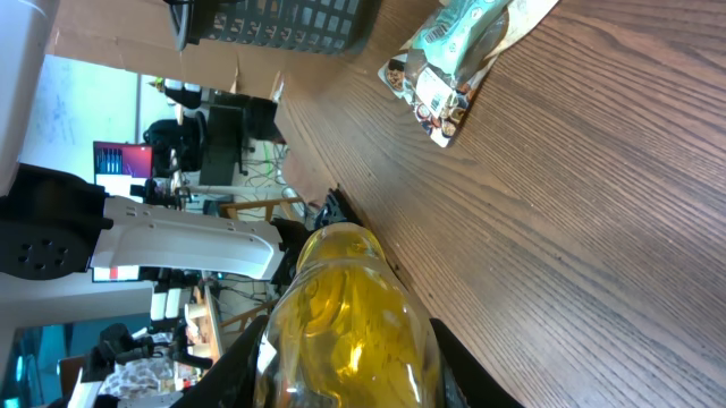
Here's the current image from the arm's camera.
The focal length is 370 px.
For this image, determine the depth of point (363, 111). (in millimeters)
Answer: 619 mm
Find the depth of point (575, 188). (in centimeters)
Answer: 32.0 cm
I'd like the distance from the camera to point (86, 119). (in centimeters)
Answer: 421.3 cm
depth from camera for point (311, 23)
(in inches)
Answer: 21.6 in
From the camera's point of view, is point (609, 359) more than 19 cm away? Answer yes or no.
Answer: yes
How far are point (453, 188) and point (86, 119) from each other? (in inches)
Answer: 200.0 in
